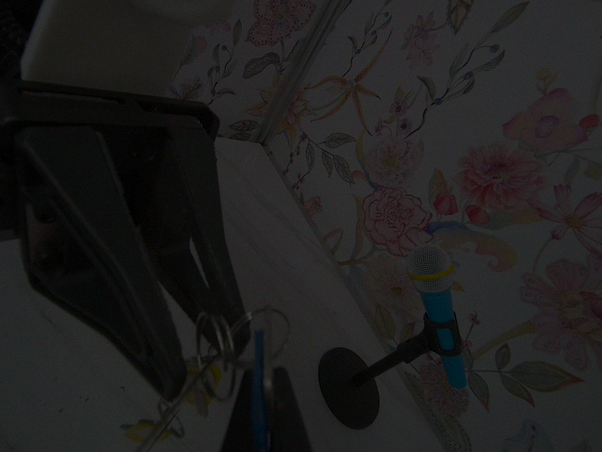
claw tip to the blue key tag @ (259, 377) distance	0.9 in
